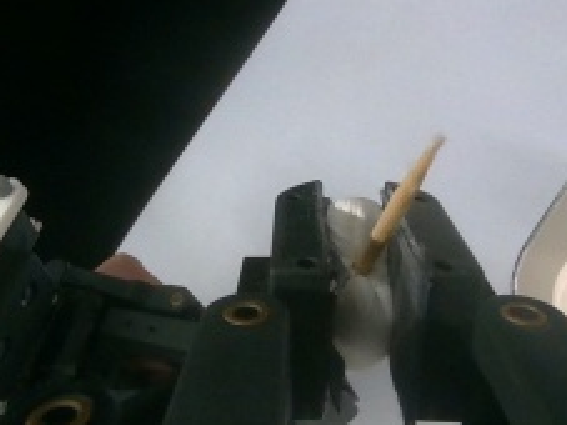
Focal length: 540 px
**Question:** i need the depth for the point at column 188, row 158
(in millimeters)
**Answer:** 485

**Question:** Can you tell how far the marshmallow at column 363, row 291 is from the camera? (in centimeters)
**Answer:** 10.1

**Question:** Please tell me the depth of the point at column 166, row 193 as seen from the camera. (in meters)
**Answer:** 0.489

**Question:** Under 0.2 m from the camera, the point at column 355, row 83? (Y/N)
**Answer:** N

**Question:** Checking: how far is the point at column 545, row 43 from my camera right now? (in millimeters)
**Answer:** 255

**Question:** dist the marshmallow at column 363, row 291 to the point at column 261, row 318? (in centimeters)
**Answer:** 3.3

